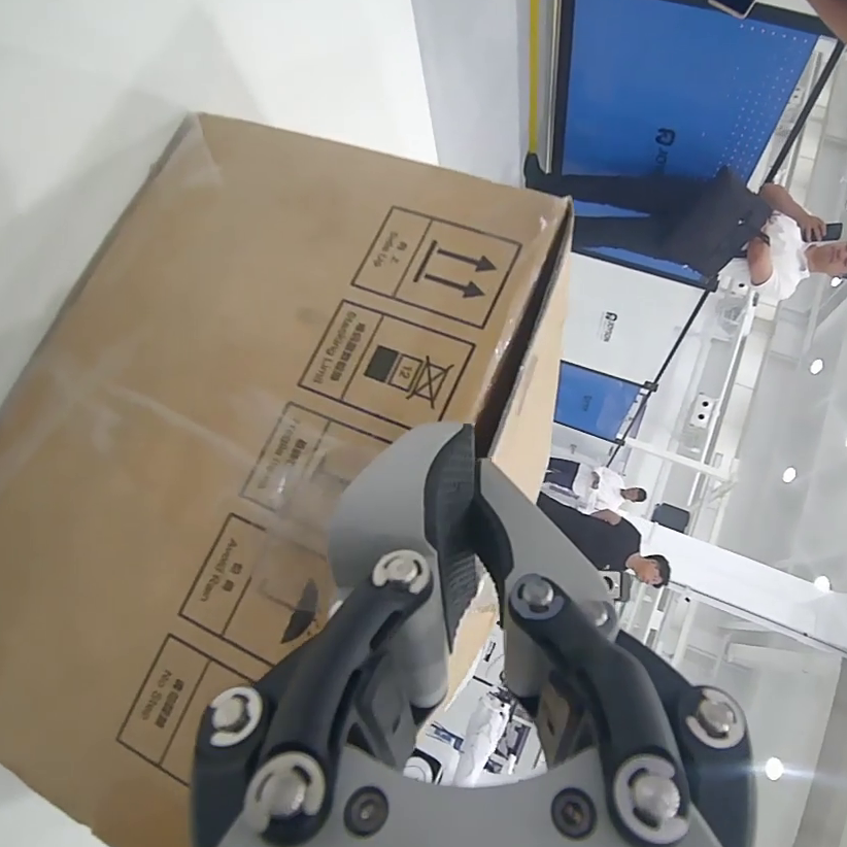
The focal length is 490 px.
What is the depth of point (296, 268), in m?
0.166
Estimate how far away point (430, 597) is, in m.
0.085
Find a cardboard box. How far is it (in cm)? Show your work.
Location: (286, 304)
Endpoints: (37, 790), (450, 173)
Span in the image = sqrt((450 - 37)^2 + (790 - 173)^2) = 742 px
True span: about 23.1 cm
Depth = focal length * true span / span in the image = 490 * 23.1 / 742 = 15.3 cm
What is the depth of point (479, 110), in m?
1.771
